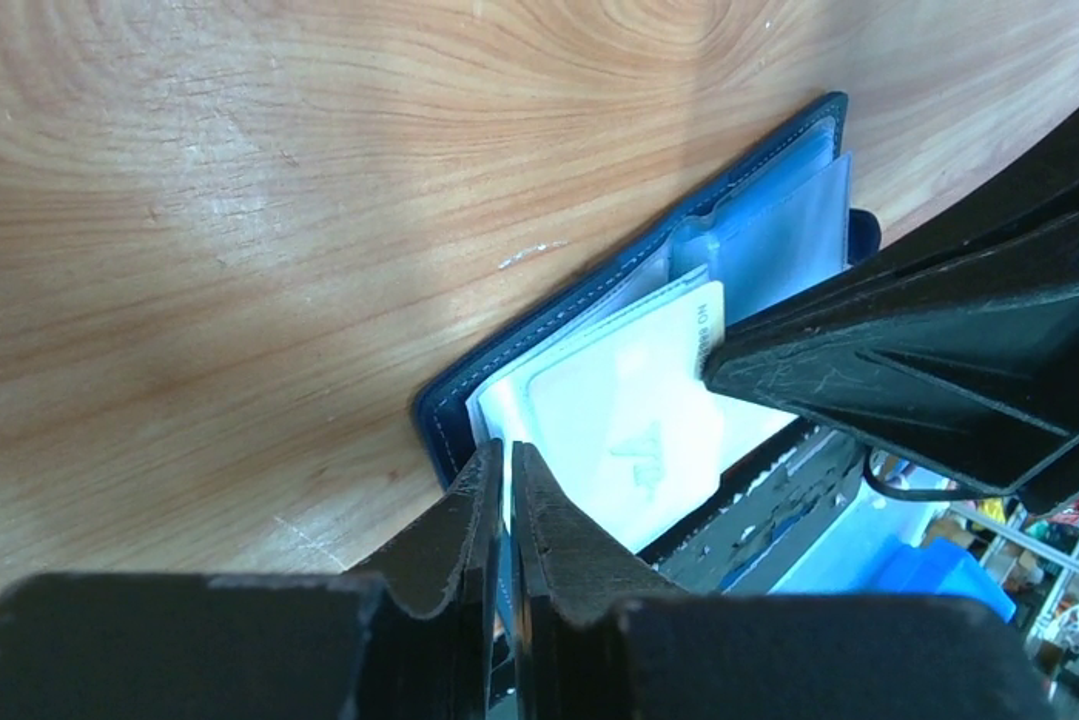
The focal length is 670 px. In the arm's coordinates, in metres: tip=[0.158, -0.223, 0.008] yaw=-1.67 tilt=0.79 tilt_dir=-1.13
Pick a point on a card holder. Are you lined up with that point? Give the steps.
Card holder: at (754, 199)
Where the gripper would land if it went straight down: (487, 442)
Error right in the image ≈ 0.084 m
Error up in the image ≈ 0.044 m
Image right, in the arm's axes = (cos(yaw), sin(yaw)) = (cos(-1.67), sin(-1.67)) = (-0.099, -0.995)
Image up, in the arm's axes = (-sin(yaw), cos(yaw)) = (0.995, -0.099)
Move = error right × image right + error up × image up = 0.084 × (-0.099, -0.995) + 0.044 × (0.995, -0.099) = (0.035, -0.088) m
New position = tip + move = (0.158, -0.223) + (0.035, -0.088) = (0.193, -0.311) m
Length of the move = √(0.035² + (-0.088)²) = 0.095 m
Lined up (within 0.02 m)? 0.095 ≥ 0.02, so no
